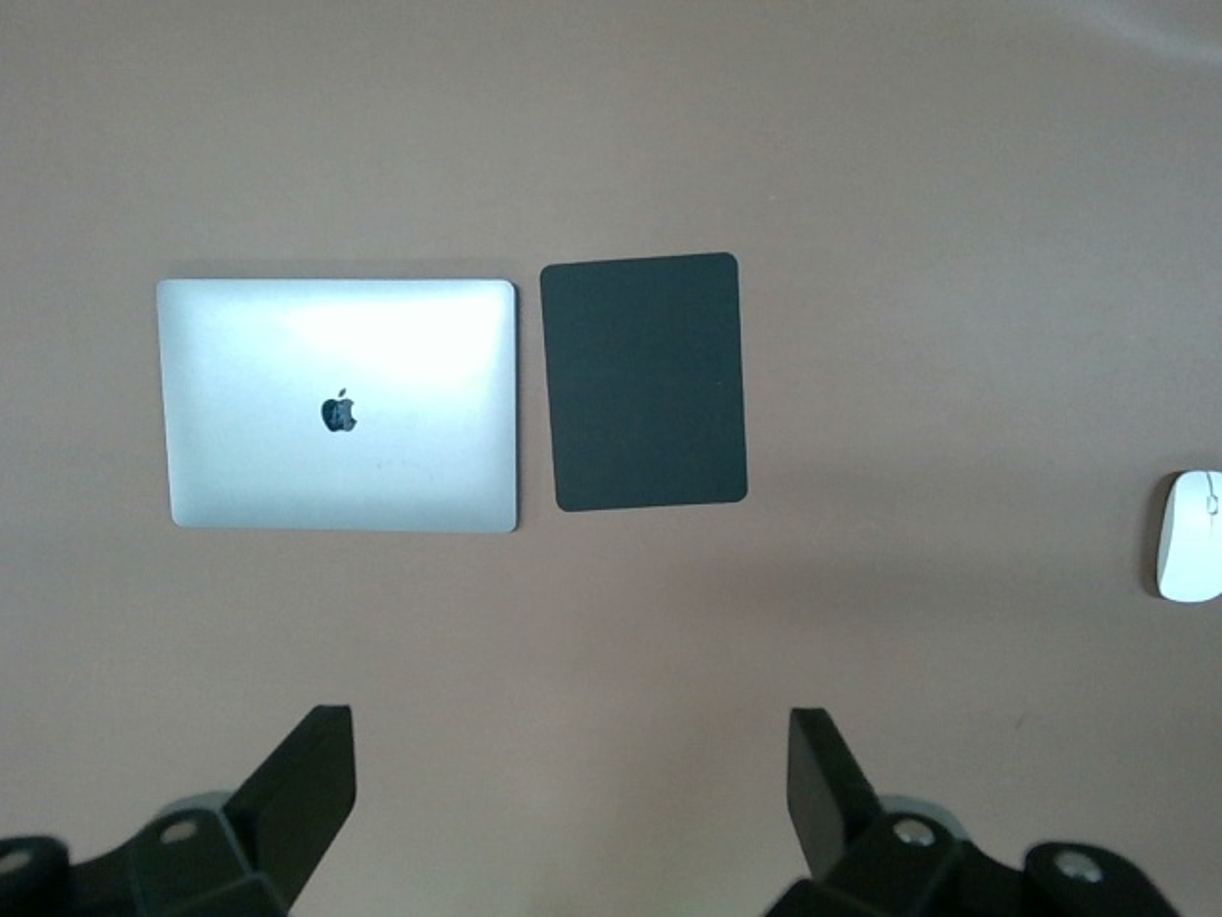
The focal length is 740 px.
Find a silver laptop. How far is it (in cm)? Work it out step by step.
Pixel: (333, 402)
Opposite edges: (165, 405), (514, 405)
Size in the image = 514 - 165 = 349 px
Real size ≈ 30.4 cm
Distance from the camera = focal length · real size / size in the image = 740 · 30.4 / 349 = 64.5 cm
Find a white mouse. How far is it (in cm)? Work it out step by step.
Pixel: (1190, 549)
Opposite edges: (1189, 472), (1189, 600)
Size in the image = 600 - 472 = 128 px
Real size ≈ 11.1 cm
Distance from the camera = focal length · real size / size in the image = 740 · 11.1 / 128 = 64.2 cm
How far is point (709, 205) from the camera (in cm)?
60.6
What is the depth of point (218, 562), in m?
0.654
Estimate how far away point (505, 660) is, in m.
0.660
